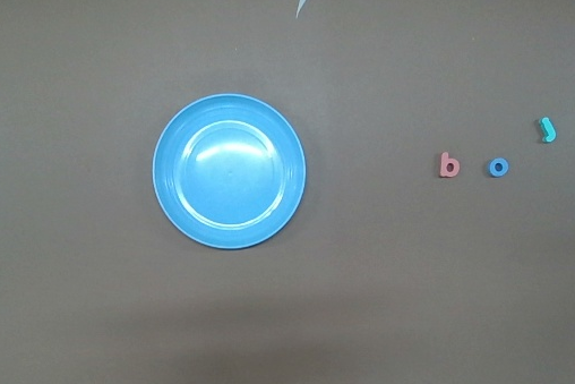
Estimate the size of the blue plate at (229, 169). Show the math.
Actual size ≈ 19.8 cm
Opposite edges: (229, 94), (229, 248)
Size in pixels = 248 - 94 = 154 px
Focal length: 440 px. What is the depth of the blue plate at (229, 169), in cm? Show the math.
Depth = focal length * actual size / size in pixels = 440 * 19.8 / 154 = 56.6 cm
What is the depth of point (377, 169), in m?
0.59
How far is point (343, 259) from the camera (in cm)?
60.6
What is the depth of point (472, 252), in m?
0.61
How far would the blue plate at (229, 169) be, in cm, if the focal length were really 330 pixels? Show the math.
Depth = focal length * actual size / size in pixels = 330 * 19.8 / 154 = 42.4 cm
